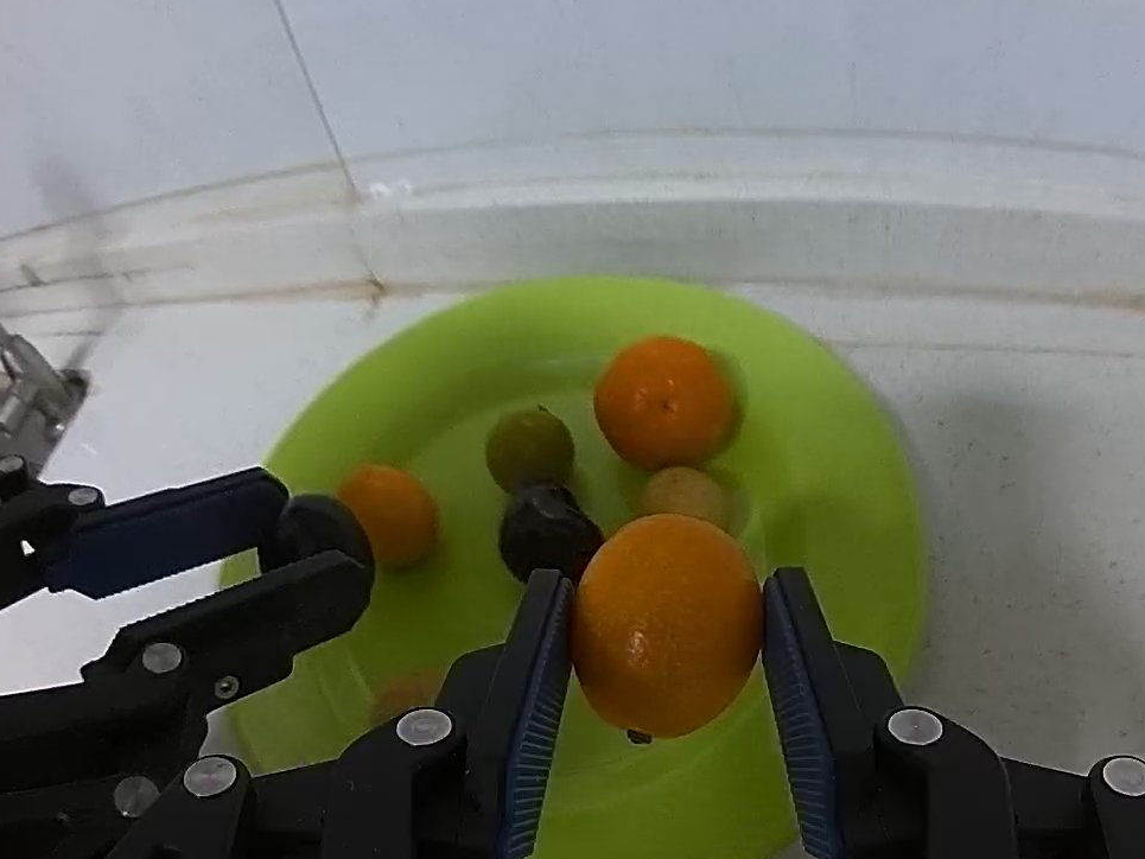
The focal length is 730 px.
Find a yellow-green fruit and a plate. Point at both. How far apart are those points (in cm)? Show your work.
Yellow-green fruit: pixel (679, 489), depth ≈ 19.7 cm
Plate: pixel (646, 826), depth ≈ 15.1 cm
Difference in the image plane ≈ 7.6 cm
Depth difference = 19.7 - 15.1 = 4.6 cm
Total distance = √(difference in the image plane² + depth difference²) = √(7.6² + 4.6²) = 8.9 cm
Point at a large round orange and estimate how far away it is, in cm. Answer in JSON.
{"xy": [666, 623], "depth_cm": 10.6}
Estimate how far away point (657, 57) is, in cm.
23.1
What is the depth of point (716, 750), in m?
0.164
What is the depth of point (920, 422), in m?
0.233
